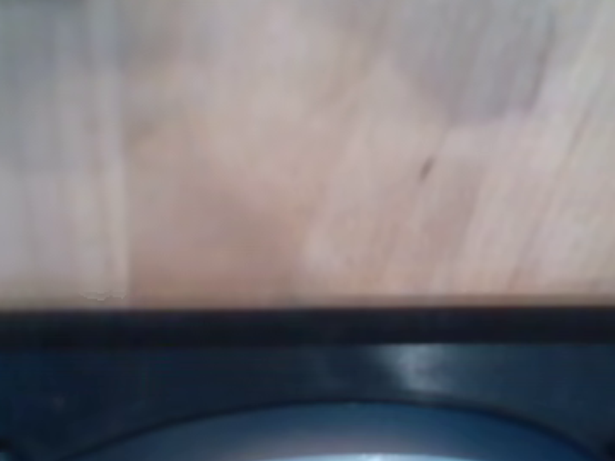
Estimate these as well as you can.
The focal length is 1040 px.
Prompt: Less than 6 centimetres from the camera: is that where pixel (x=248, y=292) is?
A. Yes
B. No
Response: B. No

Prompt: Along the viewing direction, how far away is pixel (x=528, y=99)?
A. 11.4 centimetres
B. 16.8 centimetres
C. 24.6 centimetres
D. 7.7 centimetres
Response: A. 11.4 centimetres

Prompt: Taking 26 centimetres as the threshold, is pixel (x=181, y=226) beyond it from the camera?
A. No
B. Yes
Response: A. No

